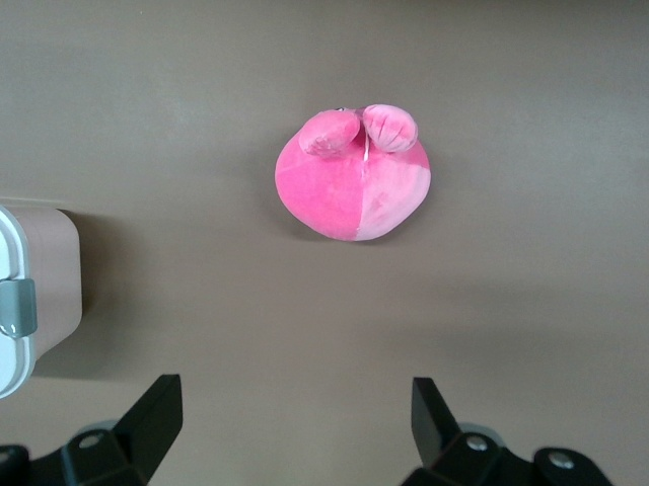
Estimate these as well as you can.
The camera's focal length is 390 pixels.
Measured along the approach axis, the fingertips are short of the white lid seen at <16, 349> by 27 cm.
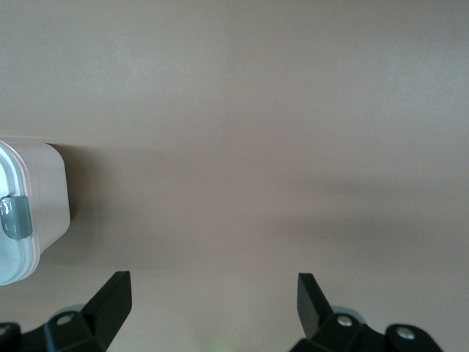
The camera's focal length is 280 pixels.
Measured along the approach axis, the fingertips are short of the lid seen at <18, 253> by 26 cm.
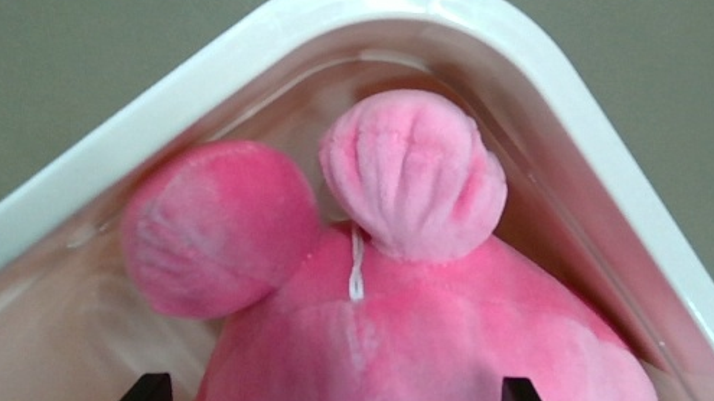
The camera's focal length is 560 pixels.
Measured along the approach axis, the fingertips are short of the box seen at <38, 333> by 6 cm.
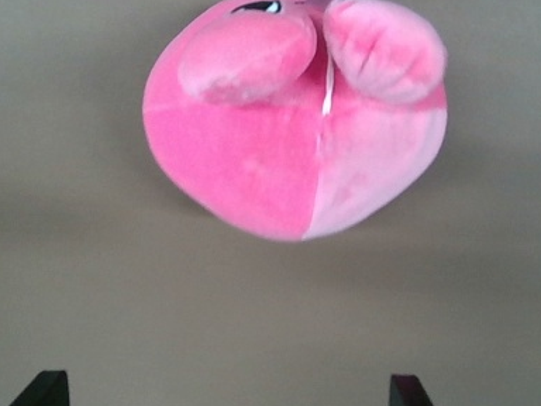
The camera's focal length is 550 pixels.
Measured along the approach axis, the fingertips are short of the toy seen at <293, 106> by 10 cm.
